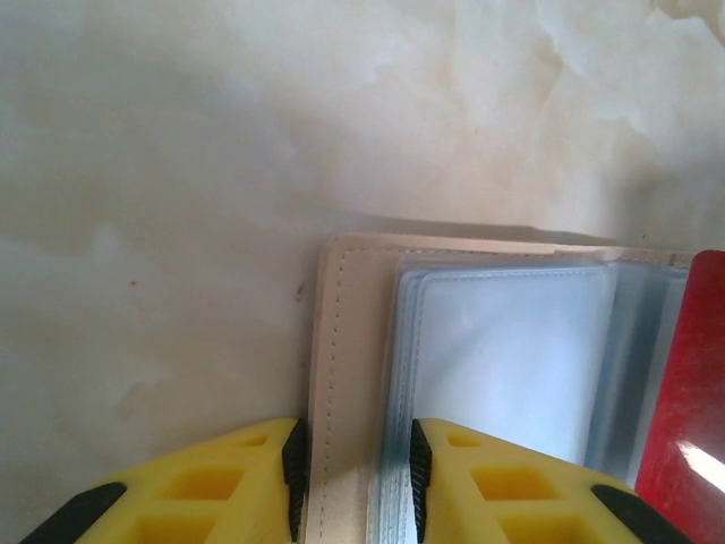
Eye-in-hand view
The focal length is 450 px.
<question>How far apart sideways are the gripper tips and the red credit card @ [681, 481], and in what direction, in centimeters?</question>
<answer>7.5 right</answer>
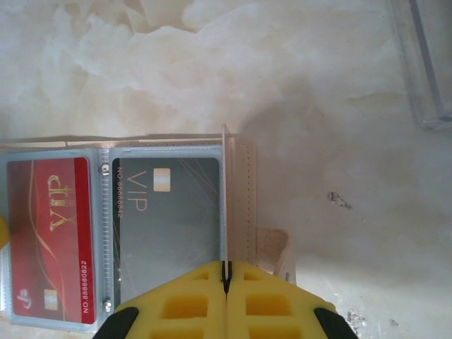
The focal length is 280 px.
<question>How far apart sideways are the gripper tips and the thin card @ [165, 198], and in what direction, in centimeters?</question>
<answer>2.9 left</answer>
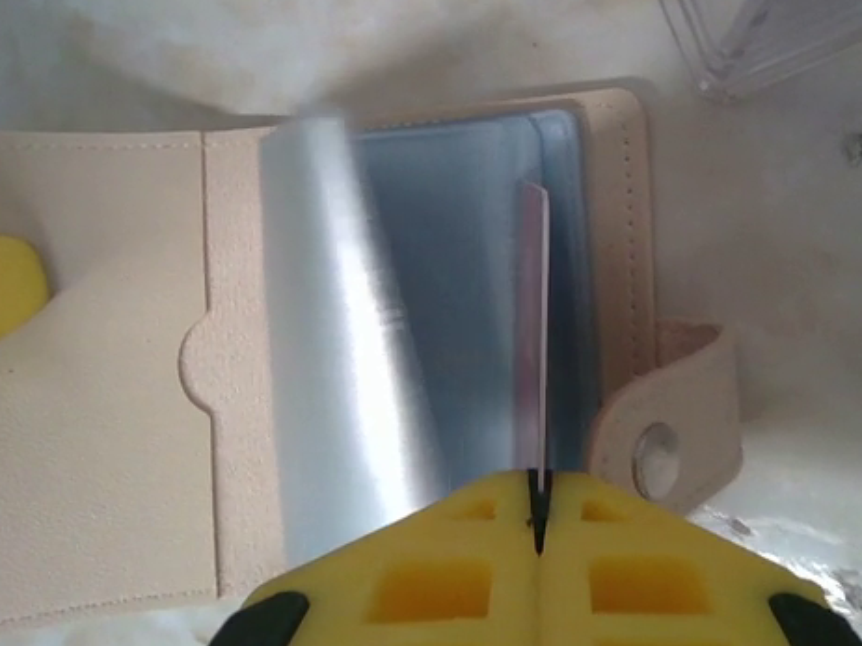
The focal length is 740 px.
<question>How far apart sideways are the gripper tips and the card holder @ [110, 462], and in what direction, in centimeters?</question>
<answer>9.3 left</answer>
